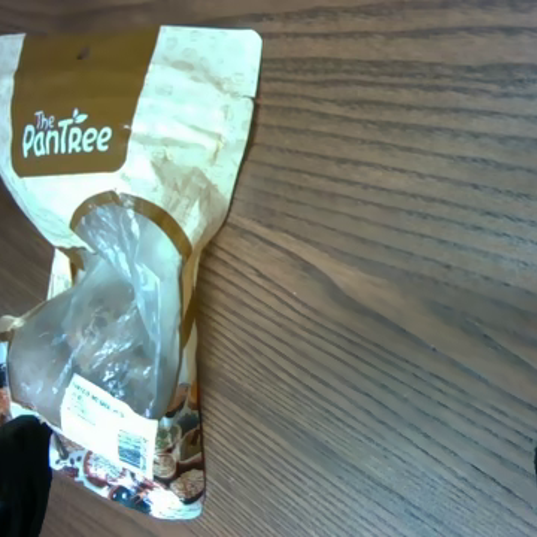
Hooking the barcode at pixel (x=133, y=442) and towing it rightward across the picture would take it which way, away from the centre or toward the centre?
Answer: Toward the centre.
Which side of the image, right or left, is farther from the barcode?
Answer: Right.
